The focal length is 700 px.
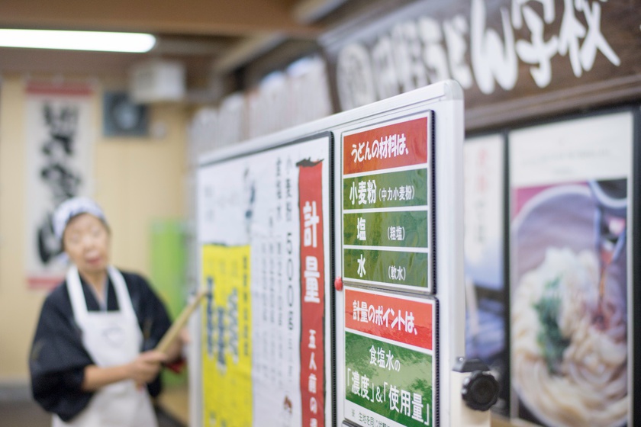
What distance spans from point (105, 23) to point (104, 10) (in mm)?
85

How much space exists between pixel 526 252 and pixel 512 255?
0.30 ft

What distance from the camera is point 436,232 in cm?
160

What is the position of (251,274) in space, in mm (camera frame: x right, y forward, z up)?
(-253, 2559, -222)

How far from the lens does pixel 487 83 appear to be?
3.13 metres

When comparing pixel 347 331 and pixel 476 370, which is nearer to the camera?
pixel 476 370

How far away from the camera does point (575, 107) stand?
2770mm

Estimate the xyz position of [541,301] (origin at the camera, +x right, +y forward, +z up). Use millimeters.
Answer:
(988, 3123, -394)

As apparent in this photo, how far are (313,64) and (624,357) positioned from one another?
3178 millimetres

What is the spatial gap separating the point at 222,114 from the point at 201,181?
3453 mm

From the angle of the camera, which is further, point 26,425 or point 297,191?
point 26,425

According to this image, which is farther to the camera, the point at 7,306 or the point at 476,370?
the point at 7,306

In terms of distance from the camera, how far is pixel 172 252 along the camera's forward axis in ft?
24.3

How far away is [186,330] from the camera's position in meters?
3.18

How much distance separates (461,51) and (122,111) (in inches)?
204

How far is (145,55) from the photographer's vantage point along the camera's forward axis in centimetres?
717

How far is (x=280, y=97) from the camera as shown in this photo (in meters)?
5.37

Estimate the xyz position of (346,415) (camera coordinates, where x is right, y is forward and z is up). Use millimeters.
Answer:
(75, 1990, -578)

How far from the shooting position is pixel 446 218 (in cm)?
157

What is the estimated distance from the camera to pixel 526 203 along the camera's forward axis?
126 inches

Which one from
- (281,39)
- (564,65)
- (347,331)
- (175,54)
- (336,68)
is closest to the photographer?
(347,331)

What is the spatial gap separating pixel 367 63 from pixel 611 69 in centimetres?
161

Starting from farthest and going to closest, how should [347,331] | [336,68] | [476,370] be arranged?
[336,68], [347,331], [476,370]
